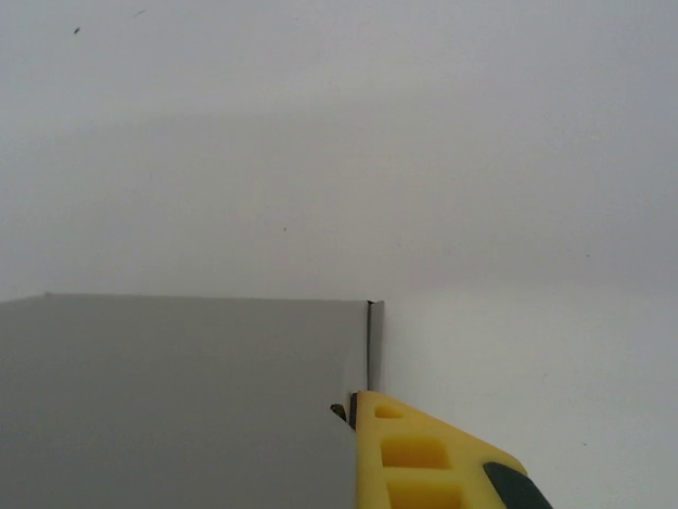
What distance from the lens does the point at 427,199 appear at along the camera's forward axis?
214 mm

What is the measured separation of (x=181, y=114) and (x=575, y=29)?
0.744 feet

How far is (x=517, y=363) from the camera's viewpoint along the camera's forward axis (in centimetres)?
18.9

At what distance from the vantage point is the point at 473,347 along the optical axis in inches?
7.57

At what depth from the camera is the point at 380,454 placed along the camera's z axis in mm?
69

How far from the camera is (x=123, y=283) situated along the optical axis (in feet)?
0.719

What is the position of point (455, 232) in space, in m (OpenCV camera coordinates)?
(0.057, -0.011, 0.207)

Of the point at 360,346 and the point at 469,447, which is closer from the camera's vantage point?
the point at 469,447

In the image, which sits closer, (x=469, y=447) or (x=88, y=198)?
(x=469, y=447)

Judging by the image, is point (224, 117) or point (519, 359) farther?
point (224, 117)

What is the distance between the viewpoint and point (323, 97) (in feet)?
0.780

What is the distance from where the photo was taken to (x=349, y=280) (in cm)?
20.6

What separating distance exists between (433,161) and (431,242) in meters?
0.044

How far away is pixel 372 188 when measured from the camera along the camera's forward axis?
8.60 inches

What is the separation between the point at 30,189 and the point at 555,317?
28.8 centimetres

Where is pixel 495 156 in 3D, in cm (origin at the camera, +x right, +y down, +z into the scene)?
(8.0, -5.0, 21.6)

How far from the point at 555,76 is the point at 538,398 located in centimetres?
16.7

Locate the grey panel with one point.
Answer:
(178, 409)
